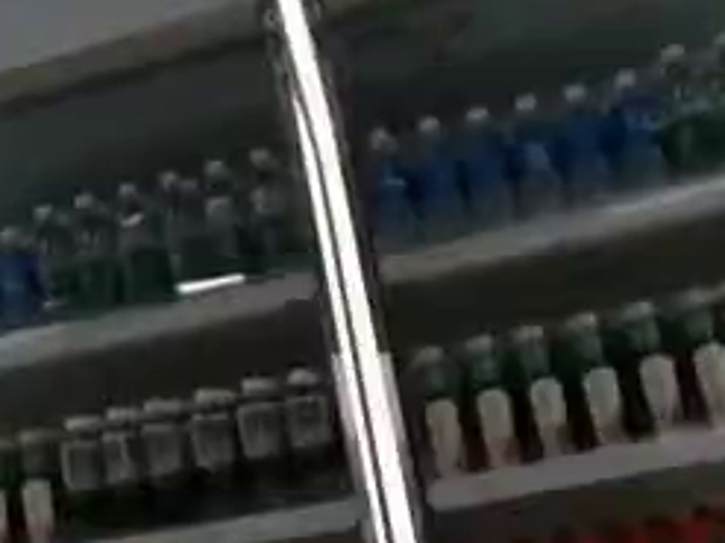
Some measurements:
(1) camera to point (x=576, y=297) distance pls
No need to be exact. Reply in plain English.
Solution: By my estimate, point (x=576, y=297) is 168 cm from the camera.
(2) Along the viewing direction, how far away is point (x=271, y=368)? No need to be exact. Reply in plain English.
Solution: From where the picture was taken, point (x=271, y=368) is about 171 cm away.
(3) What's the 3D distance point (x=491, y=201) to point (x=68, y=248)? No need to be exact. Reply in plain English.
Solution: Going straight from point (x=491, y=201) to point (x=68, y=248) covers 67 cm.
